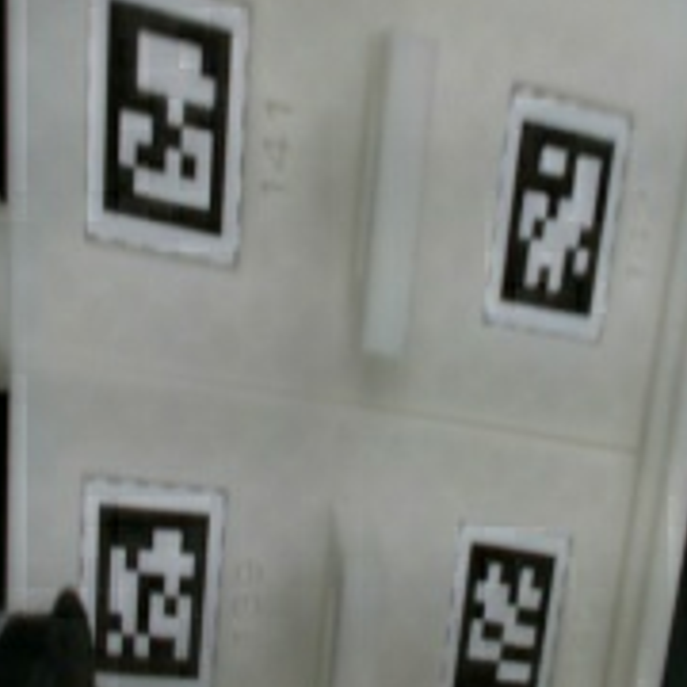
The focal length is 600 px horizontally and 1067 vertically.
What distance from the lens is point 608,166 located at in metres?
0.12

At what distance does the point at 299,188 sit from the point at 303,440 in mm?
28

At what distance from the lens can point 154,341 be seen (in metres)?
0.11

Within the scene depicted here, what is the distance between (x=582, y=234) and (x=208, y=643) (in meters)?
0.09

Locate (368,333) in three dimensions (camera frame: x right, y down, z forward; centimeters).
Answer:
(0.4, -0.1, 9.7)

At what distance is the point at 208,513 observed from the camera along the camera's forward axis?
0.383 feet

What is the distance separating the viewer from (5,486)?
168 millimetres

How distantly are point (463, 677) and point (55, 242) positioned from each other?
9.5cm

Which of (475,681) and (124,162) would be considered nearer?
(124,162)

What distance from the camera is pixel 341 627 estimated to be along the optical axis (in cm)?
11.9

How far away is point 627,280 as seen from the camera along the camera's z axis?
0.12 metres

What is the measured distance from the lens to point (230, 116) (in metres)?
0.11

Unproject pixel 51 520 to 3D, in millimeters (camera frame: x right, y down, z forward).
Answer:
(-53, 18, 113)

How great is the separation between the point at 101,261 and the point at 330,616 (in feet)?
0.19

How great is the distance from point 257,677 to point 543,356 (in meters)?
0.07

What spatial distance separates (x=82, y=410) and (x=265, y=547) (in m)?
0.04

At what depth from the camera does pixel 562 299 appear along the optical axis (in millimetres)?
123

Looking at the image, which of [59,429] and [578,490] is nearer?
[59,429]

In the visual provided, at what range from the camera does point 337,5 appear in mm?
106

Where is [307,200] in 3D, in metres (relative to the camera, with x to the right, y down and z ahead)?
(-0.007, -0.015, 0.110)
